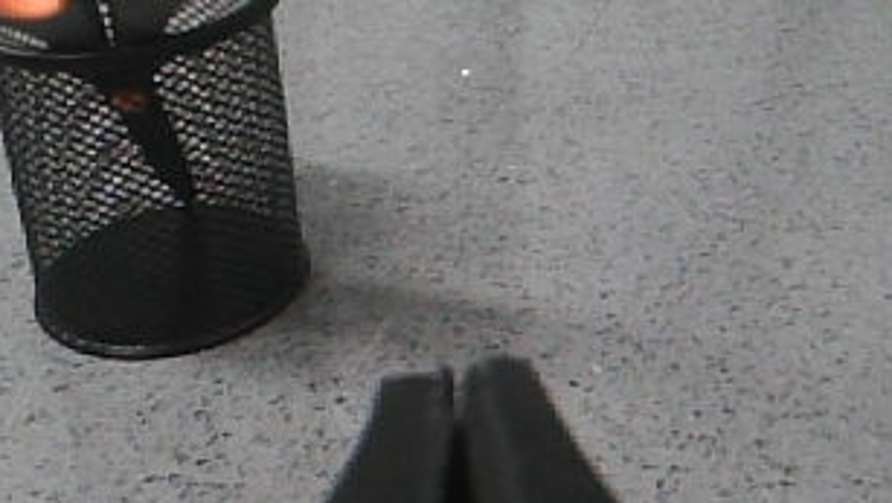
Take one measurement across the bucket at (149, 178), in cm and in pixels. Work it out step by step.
Physical size ≈ 7.6 cm
Opposite edges: (14, 194), (288, 143)
Size in pixels = √((288 - 14)² + (194 - 143)²) = 279 px
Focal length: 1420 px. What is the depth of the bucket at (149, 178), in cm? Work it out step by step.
Depth = focal length · physical size / size in pixels = 1420 · 7.6 / 279 = 38.7 cm
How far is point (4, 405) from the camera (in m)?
0.385
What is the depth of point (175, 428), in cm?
37.2
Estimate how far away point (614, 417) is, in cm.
36.6
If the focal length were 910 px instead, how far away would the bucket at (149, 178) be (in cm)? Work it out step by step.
Depth = focal length · physical size / size in pixels = 910 · 7.6 / 279 = 24.8 cm
